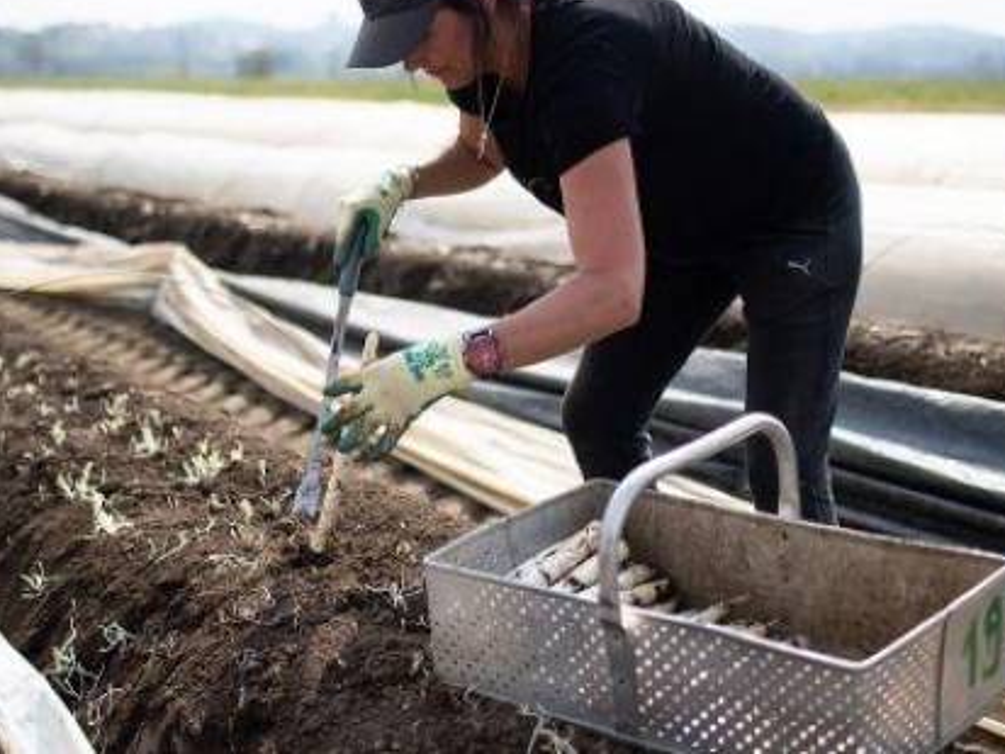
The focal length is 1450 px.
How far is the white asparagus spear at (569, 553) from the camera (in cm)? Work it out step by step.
Endpoints: (539, 574), (599, 524)
Real size ≈ 14.4 cm
Apparent size = √((599 - 539)² + (574 - 524)²) = 78 px
Distance from the camera = focal length × real size / apparent size = 1450 × 14.4 / 78 = 267.7 cm
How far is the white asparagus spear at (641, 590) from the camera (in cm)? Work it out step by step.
Endpoints: (621, 599), (669, 583)
Real size ≈ 9.4 cm
Apparent size = √((669 - 621)² + (599 - 583)²) = 51 px
Distance from the camera = focal length × real size / apparent size = 1450 × 9.4 / 51 = 267.3 cm
